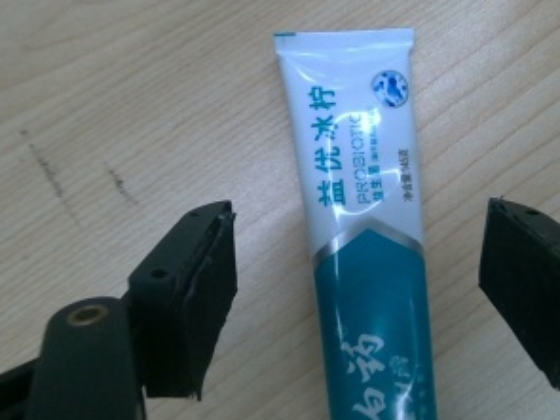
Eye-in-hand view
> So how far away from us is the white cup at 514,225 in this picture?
I can't find the white cup in this picture.
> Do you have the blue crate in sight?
no
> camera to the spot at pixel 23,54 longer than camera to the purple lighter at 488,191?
No purple lighter in view, so I can't say.
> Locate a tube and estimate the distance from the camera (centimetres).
359,215, 12.2 centimetres
